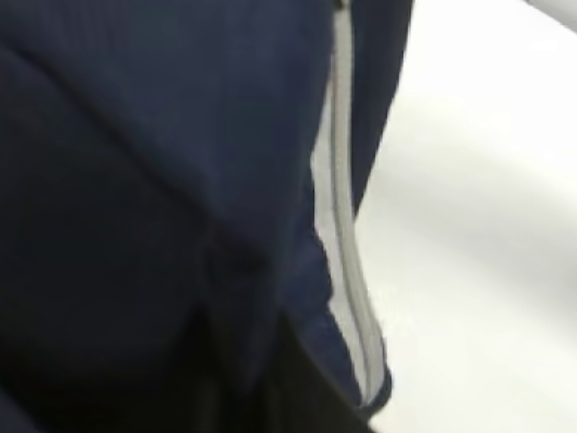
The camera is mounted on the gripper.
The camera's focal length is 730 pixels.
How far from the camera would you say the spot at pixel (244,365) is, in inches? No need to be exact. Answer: ~4 inches
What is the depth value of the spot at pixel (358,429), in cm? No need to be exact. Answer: ~8 centimeters
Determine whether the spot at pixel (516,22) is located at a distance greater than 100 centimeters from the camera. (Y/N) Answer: N
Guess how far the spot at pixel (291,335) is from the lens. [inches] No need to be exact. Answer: ~4 inches
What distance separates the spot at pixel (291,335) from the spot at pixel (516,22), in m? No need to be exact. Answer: ~0.56 meters
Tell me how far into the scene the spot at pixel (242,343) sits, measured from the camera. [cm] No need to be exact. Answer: ~10 centimeters
